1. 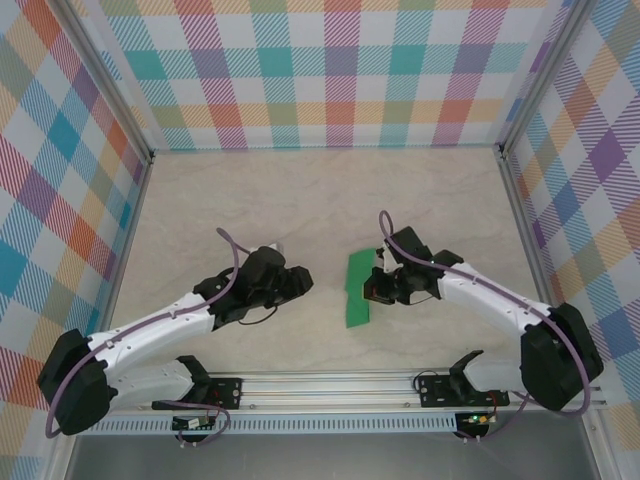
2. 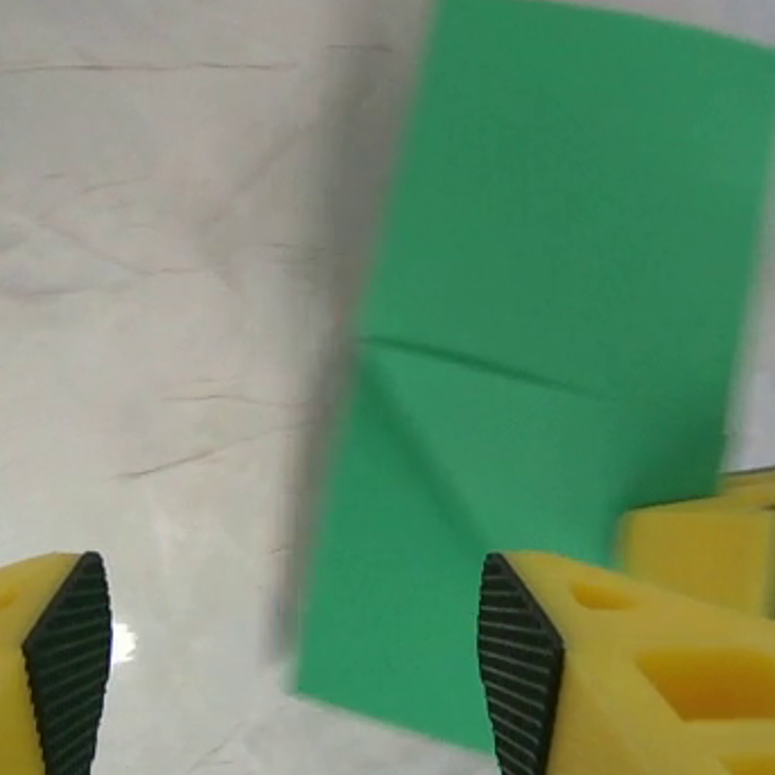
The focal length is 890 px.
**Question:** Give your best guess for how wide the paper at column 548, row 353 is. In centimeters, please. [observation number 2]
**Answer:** Approx. 9.1 cm

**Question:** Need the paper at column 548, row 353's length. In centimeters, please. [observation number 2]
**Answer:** Approx. 19.5 cm

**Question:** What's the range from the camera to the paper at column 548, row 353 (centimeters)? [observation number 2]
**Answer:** Approx. 21.9 cm

